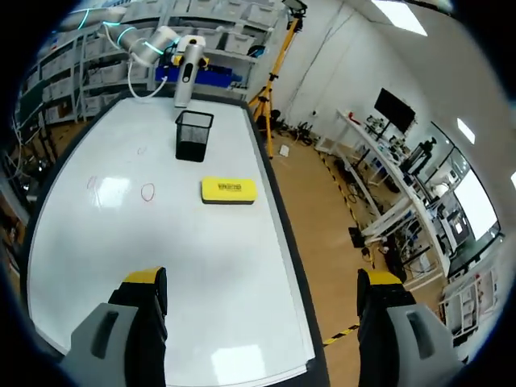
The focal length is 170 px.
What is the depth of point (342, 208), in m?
1.807
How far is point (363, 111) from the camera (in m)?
2.640
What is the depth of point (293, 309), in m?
0.240
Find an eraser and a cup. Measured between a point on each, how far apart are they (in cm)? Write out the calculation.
Eraser: at (229, 190), depth ≈ 32.4 cm
Cup: at (193, 135), depth ≈ 32.3 cm
Offset in the image plane ≈ 14.2 cm
Depth offset = 32.4 − 32.3 = 0.1 cm
Straight-line distance = √(offset in the image plane² + depth offset²) = √(14.2² + 0.1²) = 14.2 cm
